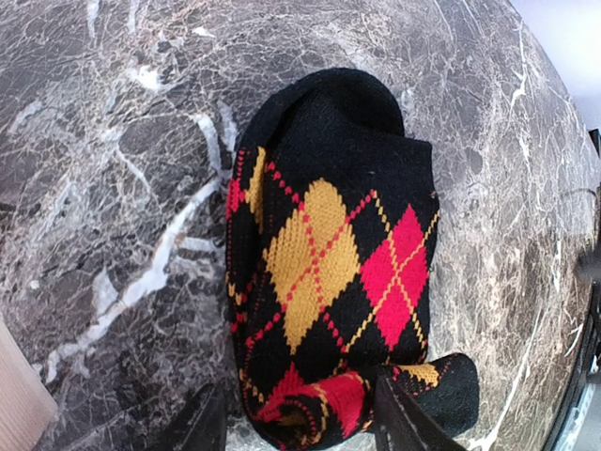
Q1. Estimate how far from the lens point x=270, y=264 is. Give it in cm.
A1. 9.5cm

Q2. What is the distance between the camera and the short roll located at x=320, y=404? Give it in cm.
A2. 7.6cm

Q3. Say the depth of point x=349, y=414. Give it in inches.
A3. 3.1in

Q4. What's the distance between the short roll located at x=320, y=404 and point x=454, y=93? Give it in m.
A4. 0.178m

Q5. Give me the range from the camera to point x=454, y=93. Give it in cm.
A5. 16.4cm

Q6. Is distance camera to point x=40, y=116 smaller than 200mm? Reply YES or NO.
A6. YES

